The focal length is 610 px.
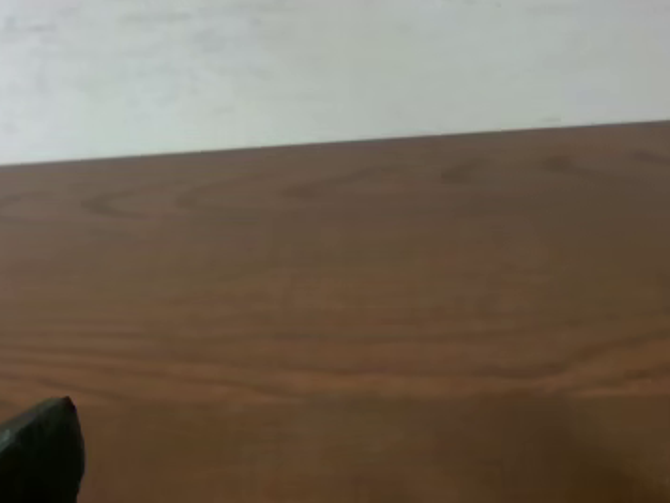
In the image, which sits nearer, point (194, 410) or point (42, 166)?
point (194, 410)

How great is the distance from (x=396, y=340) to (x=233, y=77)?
348 millimetres

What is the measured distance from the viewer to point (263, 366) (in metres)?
0.360

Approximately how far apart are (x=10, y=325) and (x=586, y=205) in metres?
0.422

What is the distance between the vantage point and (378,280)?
16.25 inches

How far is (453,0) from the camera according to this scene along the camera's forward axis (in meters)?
0.524

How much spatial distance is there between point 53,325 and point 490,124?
414mm

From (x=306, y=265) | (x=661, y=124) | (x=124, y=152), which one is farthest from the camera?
(x=124, y=152)

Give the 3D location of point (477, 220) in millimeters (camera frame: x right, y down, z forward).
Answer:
(109, -24, 455)

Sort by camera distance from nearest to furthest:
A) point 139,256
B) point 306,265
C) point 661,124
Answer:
point 306,265
point 139,256
point 661,124

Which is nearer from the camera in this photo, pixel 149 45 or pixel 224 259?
pixel 224 259

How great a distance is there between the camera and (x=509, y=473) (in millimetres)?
277

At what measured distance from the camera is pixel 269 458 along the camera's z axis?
30.6 cm

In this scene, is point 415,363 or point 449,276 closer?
point 415,363

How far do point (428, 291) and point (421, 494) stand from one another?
147mm

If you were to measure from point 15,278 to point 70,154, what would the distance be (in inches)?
8.86

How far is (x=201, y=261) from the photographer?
1.530 ft

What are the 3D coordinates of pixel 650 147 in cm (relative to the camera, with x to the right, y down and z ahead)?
(27.8, -9.2, 51.4)

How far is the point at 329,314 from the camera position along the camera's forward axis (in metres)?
0.392

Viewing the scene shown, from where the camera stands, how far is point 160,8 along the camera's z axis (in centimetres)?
56.5

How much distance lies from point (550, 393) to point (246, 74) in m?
0.420

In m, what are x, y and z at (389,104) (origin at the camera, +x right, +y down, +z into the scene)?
(0.054, -0.144, 0.585)

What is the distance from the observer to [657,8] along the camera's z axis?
0.503 m
